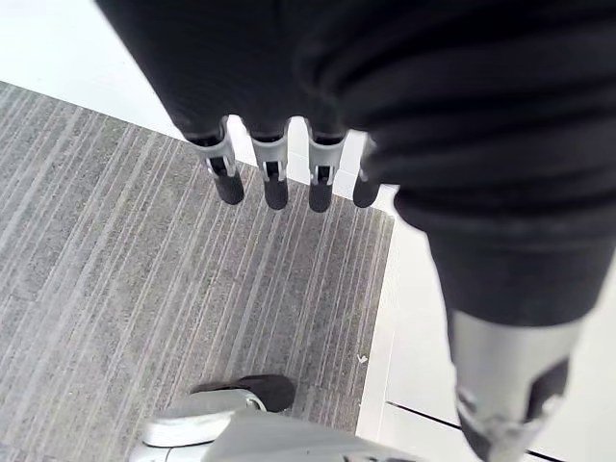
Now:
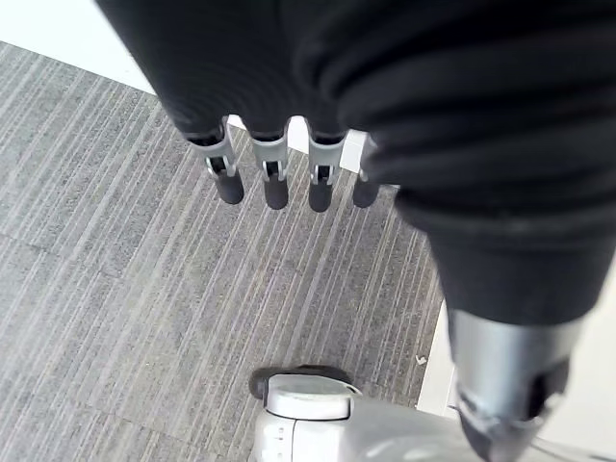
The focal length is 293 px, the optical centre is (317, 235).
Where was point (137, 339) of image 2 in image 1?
[57, 366]
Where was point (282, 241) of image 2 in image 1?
[218, 250]
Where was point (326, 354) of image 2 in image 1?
[269, 363]
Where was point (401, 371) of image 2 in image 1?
[344, 371]
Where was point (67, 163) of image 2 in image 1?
out of view
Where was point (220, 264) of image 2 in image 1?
[151, 278]
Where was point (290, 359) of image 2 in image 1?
[231, 372]
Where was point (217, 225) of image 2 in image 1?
[145, 237]
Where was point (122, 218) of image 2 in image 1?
[36, 236]
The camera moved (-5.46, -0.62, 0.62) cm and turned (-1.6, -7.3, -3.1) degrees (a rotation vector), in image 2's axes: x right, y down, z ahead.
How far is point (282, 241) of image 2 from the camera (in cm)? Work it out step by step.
Same point in image 1: (218, 250)
Lens distortion: small
Corrected for the turn = (218, 250) rotated by (1.6, 7.3, 3.1) degrees = (258, 237)
Parallax in x = 258 - 282 = -24 px
Pixels from centre = 258 - 317 = -59 px
Depth = (focal length * move right - pixels from centre * move ahead) / parallax = (293 * (-5.46) - (-59) * 0.62) / (-24) = (-1599.78 - (-36.58)) / (-24) = -1563.2 / (-24) = 65.1 cm
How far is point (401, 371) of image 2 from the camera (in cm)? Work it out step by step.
Same point in image 1: (344, 371)
Lens distortion: small
Corrected for the turn = (344, 371) rotated by (1.6, 7.3, 3.1) degrees = (374, 366)
Parallax in x = 374 - 401 = -27 px
Pixels from centre = 374 - 317 = 57 px
Depth = (focal length * move right - pixels from centre * move ahead) / parallax = (293 * (-5.46) - 57 * 0.62) / (-27) = (-1599.78 - 35.34) / (-27) = -1635.12 / (-27) = 60.6 cm
